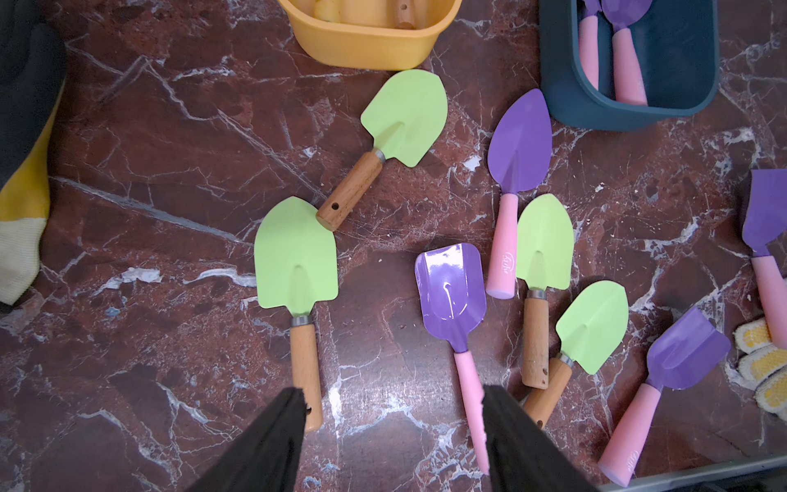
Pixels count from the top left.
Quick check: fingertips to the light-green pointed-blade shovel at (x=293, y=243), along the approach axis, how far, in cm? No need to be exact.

17 cm.

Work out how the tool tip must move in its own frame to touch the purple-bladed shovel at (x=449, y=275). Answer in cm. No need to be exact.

Right: 6 cm, then down: 6 cm, then forward: 17 cm.

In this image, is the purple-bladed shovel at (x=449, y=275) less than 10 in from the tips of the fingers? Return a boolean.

True

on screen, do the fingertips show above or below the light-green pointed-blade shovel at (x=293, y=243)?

Below.

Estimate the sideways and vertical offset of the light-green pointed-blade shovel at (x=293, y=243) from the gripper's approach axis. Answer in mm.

Left: 94 mm, then down: 30 mm.

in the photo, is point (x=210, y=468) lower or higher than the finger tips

Lower.

